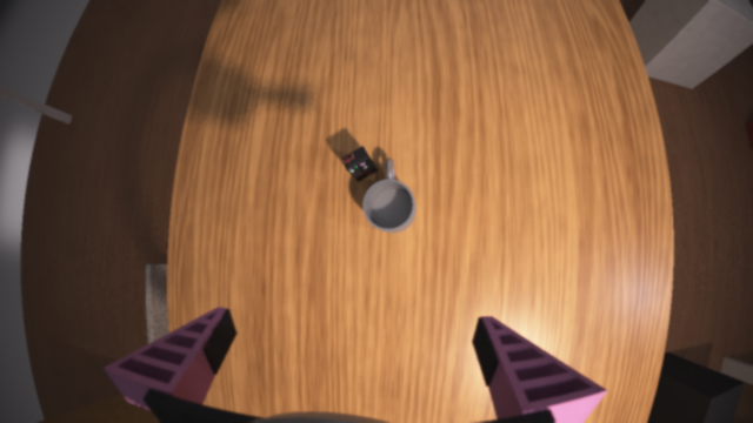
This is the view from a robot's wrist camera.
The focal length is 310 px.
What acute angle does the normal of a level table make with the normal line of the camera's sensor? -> 12°
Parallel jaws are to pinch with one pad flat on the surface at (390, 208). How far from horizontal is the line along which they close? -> 90°
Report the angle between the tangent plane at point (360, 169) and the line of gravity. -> 1°
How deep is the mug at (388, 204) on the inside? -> 0.053 m
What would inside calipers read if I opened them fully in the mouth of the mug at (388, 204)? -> 0.066 m
